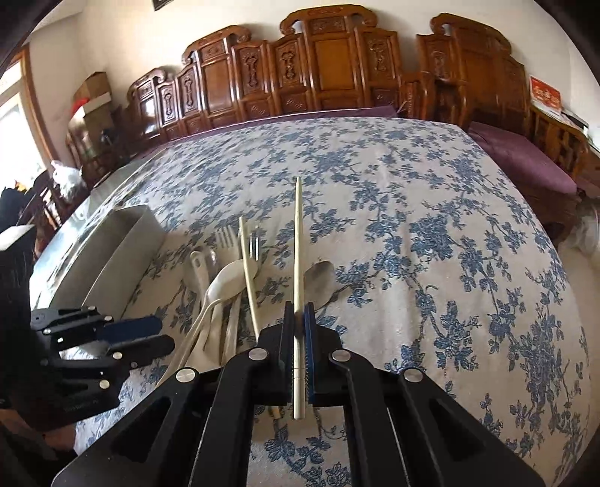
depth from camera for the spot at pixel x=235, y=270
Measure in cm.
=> about 19.8 centimeters
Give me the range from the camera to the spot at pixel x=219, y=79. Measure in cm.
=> about 105.8 centimeters
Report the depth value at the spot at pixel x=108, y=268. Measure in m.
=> about 0.190 meters
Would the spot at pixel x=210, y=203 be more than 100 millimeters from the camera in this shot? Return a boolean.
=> true
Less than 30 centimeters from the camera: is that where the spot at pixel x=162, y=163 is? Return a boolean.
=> false
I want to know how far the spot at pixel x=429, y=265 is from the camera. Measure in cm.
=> about 18.6 centimeters
